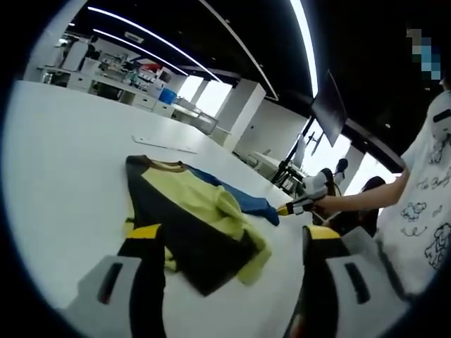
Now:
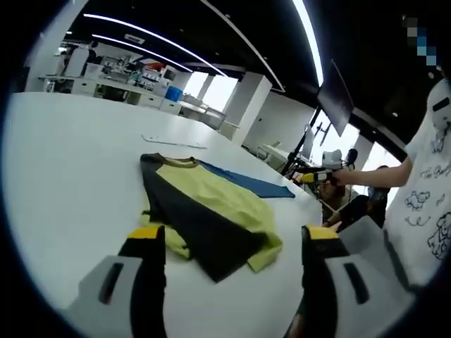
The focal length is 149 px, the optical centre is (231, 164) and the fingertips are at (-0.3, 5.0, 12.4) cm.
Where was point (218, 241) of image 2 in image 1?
[206, 252]
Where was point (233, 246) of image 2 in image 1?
[222, 257]
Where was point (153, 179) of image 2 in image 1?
[139, 183]
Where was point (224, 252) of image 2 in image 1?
[212, 264]
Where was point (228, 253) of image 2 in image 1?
[216, 265]
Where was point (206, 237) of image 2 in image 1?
[193, 248]
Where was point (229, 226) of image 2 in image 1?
[217, 236]
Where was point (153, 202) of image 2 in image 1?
[138, 209]
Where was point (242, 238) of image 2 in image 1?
[230, 248]
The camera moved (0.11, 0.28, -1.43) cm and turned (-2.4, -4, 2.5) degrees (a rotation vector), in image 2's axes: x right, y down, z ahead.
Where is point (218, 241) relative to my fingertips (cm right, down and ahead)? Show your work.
Same point in image 1: (206, 252)
Lens distortion: too large to triangulate
Depth: about 20.7 cm
Right of the camera: about -2.0 cm
Down from the camera: about 11.8 cm
From the fingertips = (right, down, depth) - fingertips = (-2.0, 11.8, 20.7) - (-0.3, 5.0, 12.4) = (-1.7, 6.8, 8.3) cm
Between the fingers? no
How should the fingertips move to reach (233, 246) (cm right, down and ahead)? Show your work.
Same point in image 1: (222, 257)
Lens distortion: too large to triangulate
Depth: about 21.1 cm
Right of the camera: about 0.3 cm
Down from the camera: about 13.0 cm
From the fingertips = (right, down, depth) - fingertips = (0.3, 13.0, 21.1) - (-0.3, 5.0, 12.4) = (0.6, 8.0, 8.7) cm
Between the fingers? no
